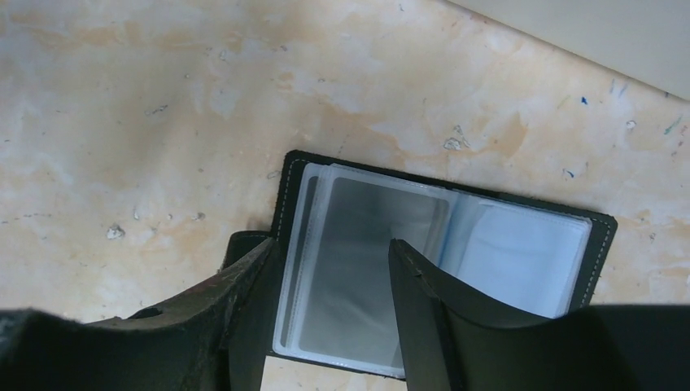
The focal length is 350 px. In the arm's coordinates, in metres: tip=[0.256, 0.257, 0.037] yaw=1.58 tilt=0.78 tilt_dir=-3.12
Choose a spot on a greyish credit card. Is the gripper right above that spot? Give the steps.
Greyish credit card: pixel (374, 228)
Spot straight below the gripper: (336, 239)
Error right in the picture ≈ 0.018 m
Error up in the picture ≈ 0.005 m
Picture right, in the arm's axes = (cos(yaw), sin(yaw)) = (cos(1.58), sin(1.58)) = (-0.009, 1.000)
Picture up, in the arm's axes = (-sin(yaw), cos(yaw)) = (-1.000, -0.009)
Move = error right * picture right + error up * picture up = 0.018 * (-0.009, 1.000) + 0.005 * (-1.000, -0.009) = (-0.005, 0.018) m
Target = tip + move = (0.256, 0.257) + (-0.005, 0.018) = (0.251, 0.275) m
Distance to move = sqrt((-0.005)^2 + 0.018^2) = 0.019 m
Lined up (within 0.02 m)? 0.019 < 0.02, so yes
